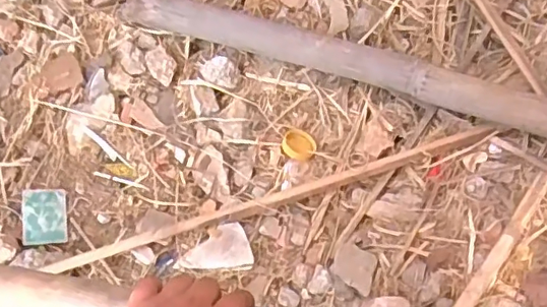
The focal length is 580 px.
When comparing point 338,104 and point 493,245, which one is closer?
point 493,245

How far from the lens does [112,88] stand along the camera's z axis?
0.73m

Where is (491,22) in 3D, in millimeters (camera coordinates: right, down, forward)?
(272, -163, 726)

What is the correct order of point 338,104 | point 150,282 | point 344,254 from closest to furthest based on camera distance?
point 150,282 < point 344,254 < point 338,104

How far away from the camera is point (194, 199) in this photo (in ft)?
2.24

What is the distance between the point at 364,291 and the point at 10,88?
0.49m

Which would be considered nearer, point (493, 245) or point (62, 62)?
point (493, 245)

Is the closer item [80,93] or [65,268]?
[65,268]

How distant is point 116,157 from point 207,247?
160mm

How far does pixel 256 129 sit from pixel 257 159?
0.04 m

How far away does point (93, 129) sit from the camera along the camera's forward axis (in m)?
0.71

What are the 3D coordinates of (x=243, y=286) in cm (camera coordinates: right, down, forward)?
(-3.3, 14.5, 63.6)

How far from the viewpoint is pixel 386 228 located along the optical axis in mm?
649

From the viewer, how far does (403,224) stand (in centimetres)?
64.5

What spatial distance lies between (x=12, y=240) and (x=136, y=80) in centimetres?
24.0

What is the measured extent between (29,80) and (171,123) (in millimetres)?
189

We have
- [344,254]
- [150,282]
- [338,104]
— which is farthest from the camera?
[338,104]

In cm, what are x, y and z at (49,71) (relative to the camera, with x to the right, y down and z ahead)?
(-28.1, -10.2, 72.9)

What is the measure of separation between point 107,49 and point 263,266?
1.142 ft

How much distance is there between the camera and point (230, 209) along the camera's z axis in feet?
2.21

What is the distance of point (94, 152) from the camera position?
71.1 centimetres

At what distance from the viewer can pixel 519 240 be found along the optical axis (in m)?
0.64

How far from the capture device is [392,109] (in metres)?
0.69
